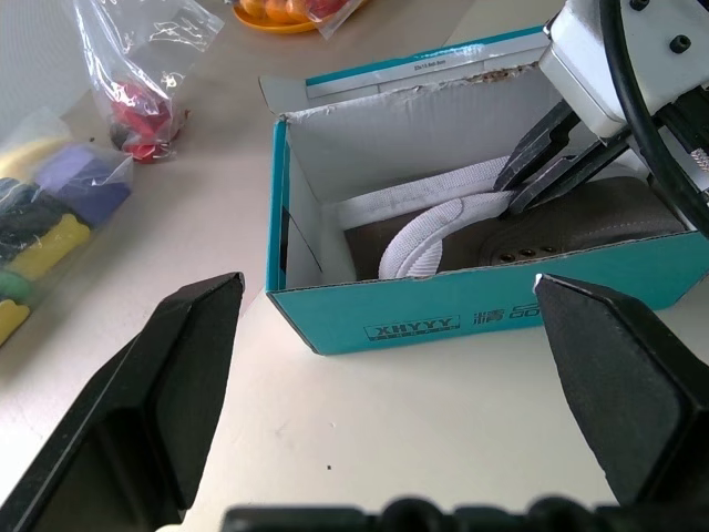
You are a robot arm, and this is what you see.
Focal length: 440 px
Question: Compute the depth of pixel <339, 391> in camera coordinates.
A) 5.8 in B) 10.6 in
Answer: B

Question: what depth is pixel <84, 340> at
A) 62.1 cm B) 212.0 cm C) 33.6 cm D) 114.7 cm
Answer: C

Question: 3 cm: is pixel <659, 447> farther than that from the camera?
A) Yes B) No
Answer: A

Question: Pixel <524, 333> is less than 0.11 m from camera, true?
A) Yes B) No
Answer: B

